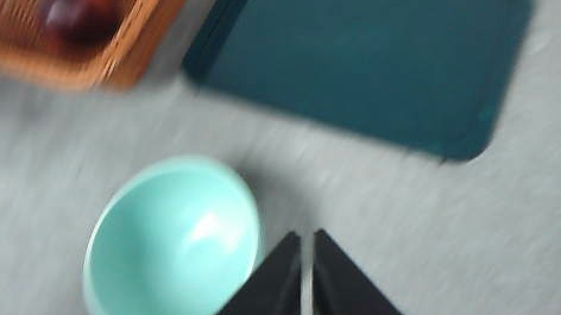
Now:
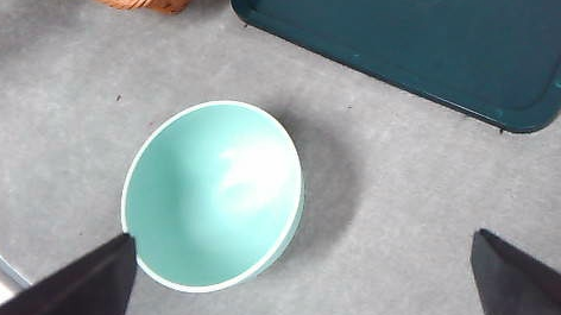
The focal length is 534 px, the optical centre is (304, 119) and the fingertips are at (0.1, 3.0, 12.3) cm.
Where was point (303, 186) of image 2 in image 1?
[262, 236]
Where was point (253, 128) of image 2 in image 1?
[210, 187]
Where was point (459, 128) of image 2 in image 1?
[403, 165]
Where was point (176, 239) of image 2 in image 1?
[142, 301]
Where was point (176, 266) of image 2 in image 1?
out of view
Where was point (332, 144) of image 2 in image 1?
[288, 192]
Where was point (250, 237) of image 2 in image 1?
[215, 291]
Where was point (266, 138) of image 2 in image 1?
[223, 195]
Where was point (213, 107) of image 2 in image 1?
[170, 171]
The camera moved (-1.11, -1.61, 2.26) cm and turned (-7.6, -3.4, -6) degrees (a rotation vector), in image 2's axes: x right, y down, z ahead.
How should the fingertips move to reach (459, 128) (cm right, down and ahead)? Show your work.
Match in image 1: (403, 165)
Lens distortion: small
With the camera's turn undone = (403, 165) rotated by (7.6, 3.4, 6) degrees = (434, 106)
Disparity in x = 434 − 459 = -25 px
Pixels from centre = 434 − 304 = 130 px
Depth = (focal length × move right − pixels from centre × move ahead) / disparity = (534 × (-1.11) − 130 × 2.26) / (-25) = (-592.74 − 293.8) / (-25) = -886.54 / (-25) = 35.5 cm
Right of the camera = (x − centre x) × depth / focal length = (459 − 304) × 35.5 / 534 = 10.3 cm
Down from the camera = (y − centre y) × depth / focal length = (128 − 119) × 35.5 / 534 = 0.6 cm
Offset = (right, down, depth) − fingertips = (10.3, 0.6, 35.5) − (0.1, 3.0, 12.3) = (10.2, -2.4, 23.2) cm
If I closed now, would that point be between the fingertips? no
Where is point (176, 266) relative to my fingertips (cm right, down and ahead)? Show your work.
Match in image 1: out of view, so can't triangulate
Depth ≈ 34.5 cm
Right of the camera = (x − centre x) × depth / focal length = (176 − 304) × 34.5 / 534 = -8.3 cm
Down from the camera = (y − centre y) × depth / focal length = (266 − 119) × 34.5 / 534 = 9.5 cm
Offset = (right, down, depth) − fingertips = (-8.3, 9.5, 34.5) − (0.1, 3.0, 12.3) = (-8.4, 6.5, 22.2) cm
If I closed now, would that point be between the fingertips? no
